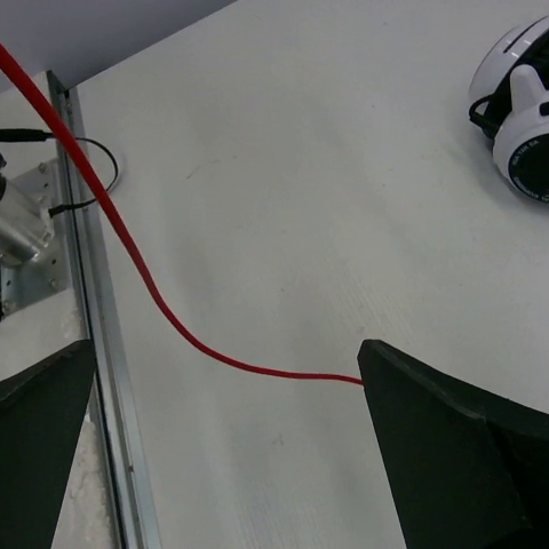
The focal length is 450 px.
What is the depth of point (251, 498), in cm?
34.0
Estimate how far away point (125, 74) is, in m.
0.621
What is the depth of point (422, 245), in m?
0.384
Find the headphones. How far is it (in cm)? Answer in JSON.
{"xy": [532, 82], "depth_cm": 30.7}
